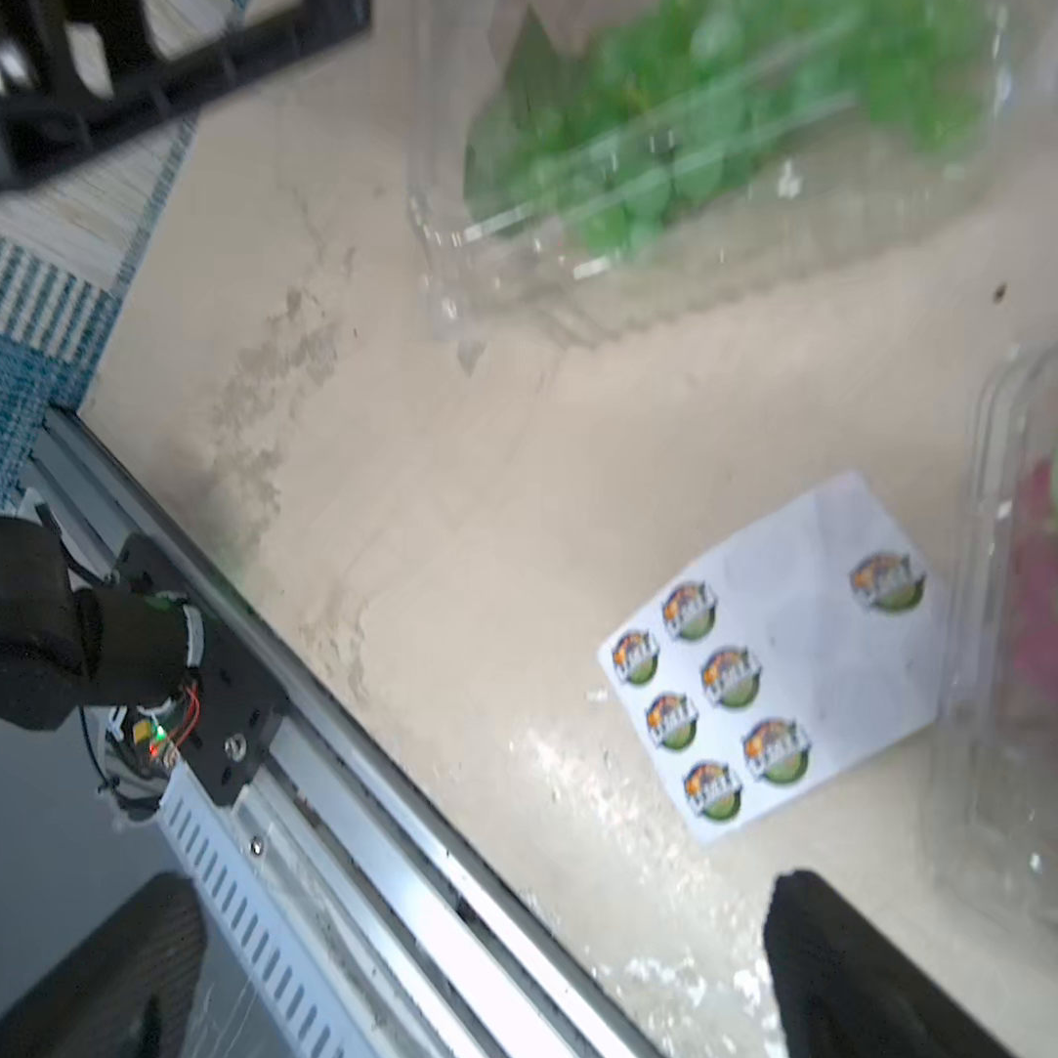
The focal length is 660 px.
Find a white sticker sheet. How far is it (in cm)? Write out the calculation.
Pixel: (777, 655)
Opposite edges: (640, 737), (931, 572)
Apparent size = √((931 - 640)² + (737 - 572)²) = 335 px
Actual size ≈ 11.1 cm
Depth = focal length × actual size / apparent size = 660 × 11.1 / 335 = 21.9 cm
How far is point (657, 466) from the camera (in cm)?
26.9
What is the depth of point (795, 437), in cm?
24.1
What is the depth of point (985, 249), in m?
0.22
